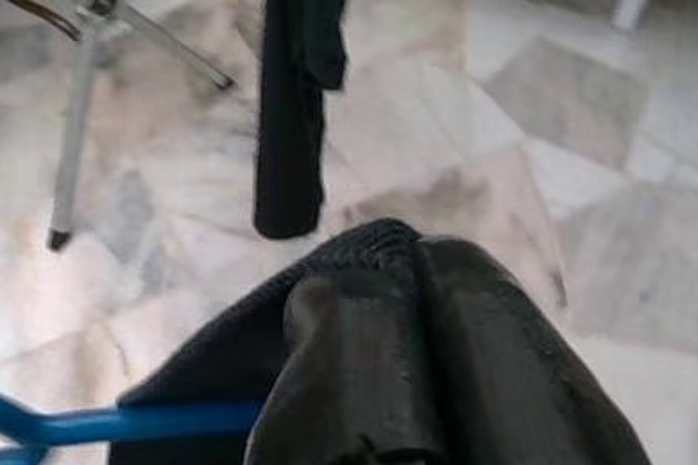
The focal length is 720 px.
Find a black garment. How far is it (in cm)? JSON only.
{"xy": [299, 50], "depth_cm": 64.7}
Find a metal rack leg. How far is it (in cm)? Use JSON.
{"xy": [83, 83], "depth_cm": 99.7}
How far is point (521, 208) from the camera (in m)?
1.120
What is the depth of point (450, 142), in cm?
121.2
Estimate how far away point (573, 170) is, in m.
1.165
